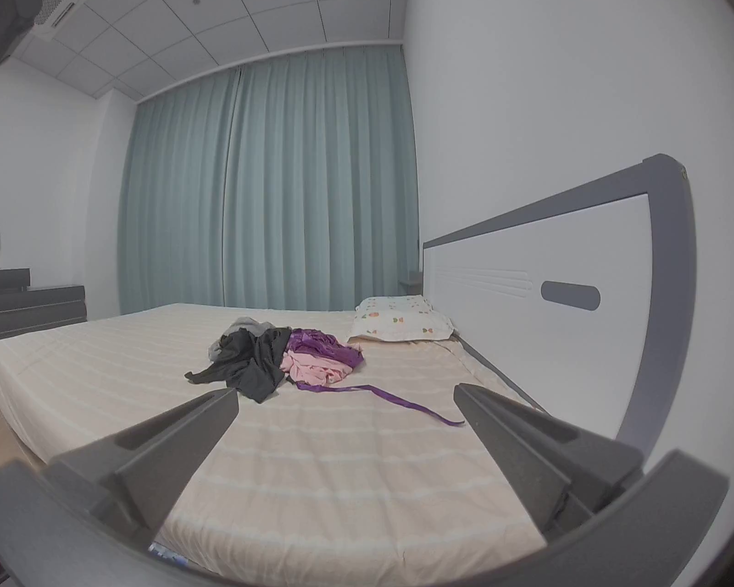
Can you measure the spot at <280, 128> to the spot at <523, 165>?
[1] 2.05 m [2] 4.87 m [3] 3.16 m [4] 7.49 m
1
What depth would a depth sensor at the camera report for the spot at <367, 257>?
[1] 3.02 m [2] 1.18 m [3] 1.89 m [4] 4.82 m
3
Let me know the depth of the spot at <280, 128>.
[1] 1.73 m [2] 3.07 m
1
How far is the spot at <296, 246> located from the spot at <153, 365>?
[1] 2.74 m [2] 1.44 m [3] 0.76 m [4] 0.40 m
2
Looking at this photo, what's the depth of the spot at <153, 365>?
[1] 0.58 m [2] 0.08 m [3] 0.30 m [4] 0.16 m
1
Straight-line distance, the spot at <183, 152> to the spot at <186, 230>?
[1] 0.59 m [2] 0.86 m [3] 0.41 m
2
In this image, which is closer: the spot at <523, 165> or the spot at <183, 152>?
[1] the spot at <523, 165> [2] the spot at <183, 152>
1
